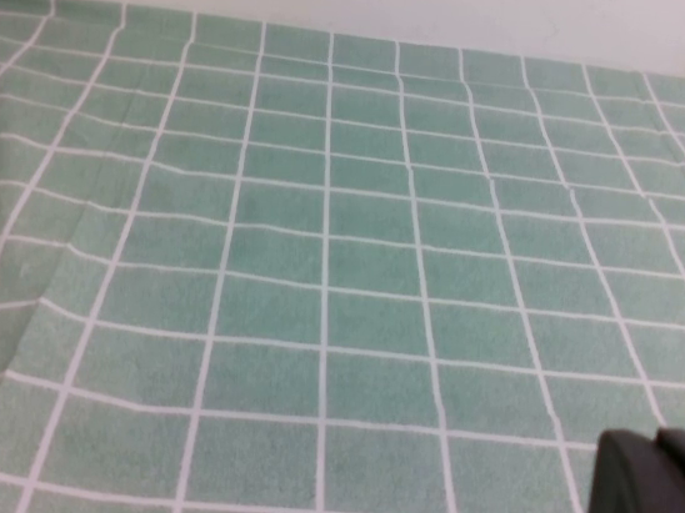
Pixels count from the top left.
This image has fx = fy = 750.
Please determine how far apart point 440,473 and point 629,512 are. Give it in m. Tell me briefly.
Straight-line distance, point 440,473 to point 629,512: 0.184 m.
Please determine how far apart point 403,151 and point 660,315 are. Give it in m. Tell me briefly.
Straight-line distance, point 403,151 to point 660,315: 0.157 m.
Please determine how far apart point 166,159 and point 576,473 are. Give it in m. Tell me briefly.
Straight-line distance, point 166,159 to point 576,473: 0.236 m.
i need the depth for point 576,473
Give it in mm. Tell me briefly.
From where the picture was taken, point 576,473 is about 279 mm away.
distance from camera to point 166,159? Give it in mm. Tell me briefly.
The distance from the camera to point 166,159 is 375 mm.
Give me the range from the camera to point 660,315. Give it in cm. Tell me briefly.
From where the picture was taken, point 660,315 is about 35.4 cm away.
